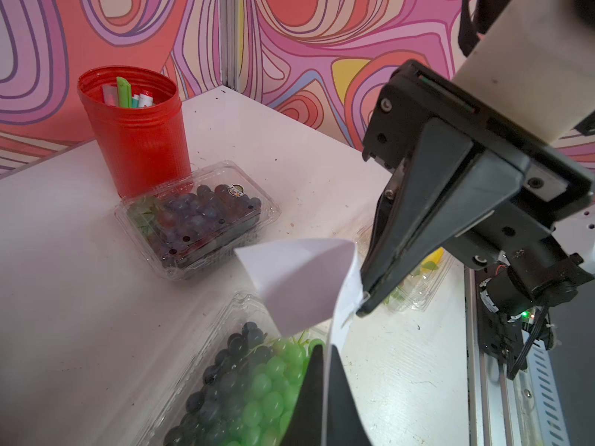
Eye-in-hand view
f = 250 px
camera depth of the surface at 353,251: 3.3 inches
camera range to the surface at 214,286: 13.8 inches
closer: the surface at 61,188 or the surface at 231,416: the surface at 231,416
